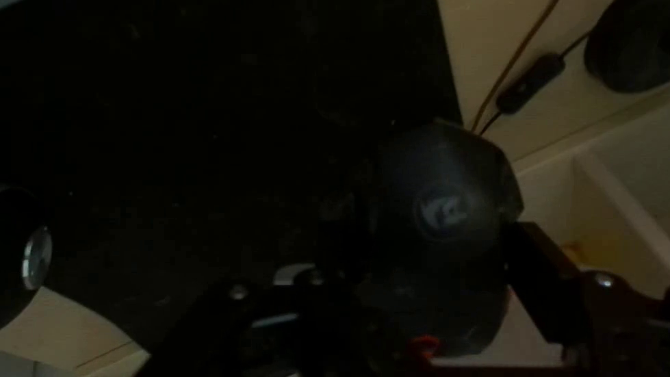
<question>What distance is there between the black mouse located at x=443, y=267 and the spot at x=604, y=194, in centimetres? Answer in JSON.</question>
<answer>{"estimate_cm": 39.3}</answer>
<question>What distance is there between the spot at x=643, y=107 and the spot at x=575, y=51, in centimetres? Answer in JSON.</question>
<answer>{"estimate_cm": 12.9}</answer>
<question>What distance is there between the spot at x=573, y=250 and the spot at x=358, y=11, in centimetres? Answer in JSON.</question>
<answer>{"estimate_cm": 42.7}</answer>
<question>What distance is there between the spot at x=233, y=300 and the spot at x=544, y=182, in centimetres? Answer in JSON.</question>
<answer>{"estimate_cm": 46.9}</answer>
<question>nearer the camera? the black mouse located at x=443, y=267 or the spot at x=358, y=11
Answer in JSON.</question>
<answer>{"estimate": "black mouse located at x=443, y=267"}</answer>
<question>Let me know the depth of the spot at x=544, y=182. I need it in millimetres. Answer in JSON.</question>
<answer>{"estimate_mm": 515}</answer>
